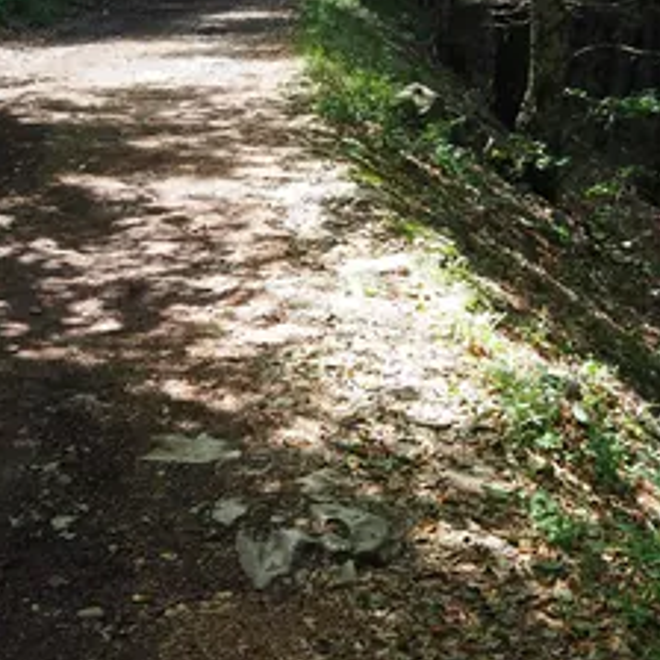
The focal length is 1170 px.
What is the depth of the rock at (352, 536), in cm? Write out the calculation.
Endpoints: (310, 521), (393, 543)
Actual size: about 32.6 cm
Apparent size = sqrt((393 - 310)^2 + (543 - 521)^2) = 86 px
Depth = focal length * actual size / apparent size = 1170 * 32.6 / 86 = 443.5 cm
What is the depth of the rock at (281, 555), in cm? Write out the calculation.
Endpoints: (235, 543), (317, 543)
Actual size: about 30.7 cm
Apparent size = 317 - 235 = 82 px
Depth = focal length * actual size / apparent size = 1170 * 30.7 / 82 = 438.0 cm
